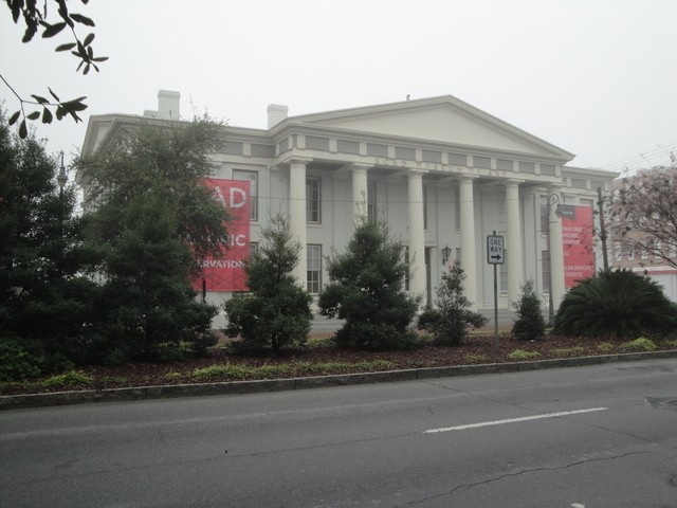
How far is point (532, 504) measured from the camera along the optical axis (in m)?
4.41

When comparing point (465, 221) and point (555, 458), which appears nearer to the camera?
point (555, 458)

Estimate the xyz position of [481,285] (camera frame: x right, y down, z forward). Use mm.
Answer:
(8522, 1855, 32938)

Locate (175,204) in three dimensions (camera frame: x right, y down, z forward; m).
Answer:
(-4.51, -1.36, 15.29)

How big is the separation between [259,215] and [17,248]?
17825 mm

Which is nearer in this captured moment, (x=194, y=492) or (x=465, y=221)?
(x=194, y=492)

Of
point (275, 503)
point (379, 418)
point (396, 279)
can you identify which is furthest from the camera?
point (396, 279)

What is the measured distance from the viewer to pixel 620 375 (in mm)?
11422

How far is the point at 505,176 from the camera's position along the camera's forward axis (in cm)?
3194

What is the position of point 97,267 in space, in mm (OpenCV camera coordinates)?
(-5158, 283, 11875)

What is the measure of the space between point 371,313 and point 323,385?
3.62 metres

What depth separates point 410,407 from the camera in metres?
8.17

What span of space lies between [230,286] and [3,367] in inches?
640

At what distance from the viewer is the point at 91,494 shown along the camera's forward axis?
4.59 meters

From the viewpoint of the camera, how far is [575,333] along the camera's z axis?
1730cm

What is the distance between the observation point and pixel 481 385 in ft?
33.3

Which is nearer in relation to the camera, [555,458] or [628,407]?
[555,458]

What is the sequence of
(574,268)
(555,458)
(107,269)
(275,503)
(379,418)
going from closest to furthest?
(275,503)
(555,458)
(379,418)
(107,269)
(574,268)

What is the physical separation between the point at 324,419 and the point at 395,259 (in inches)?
282

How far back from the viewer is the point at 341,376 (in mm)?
10406

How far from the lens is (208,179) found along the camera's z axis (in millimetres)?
20719

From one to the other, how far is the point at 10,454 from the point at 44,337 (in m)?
5.08

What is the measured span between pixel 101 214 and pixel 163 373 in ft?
27.0
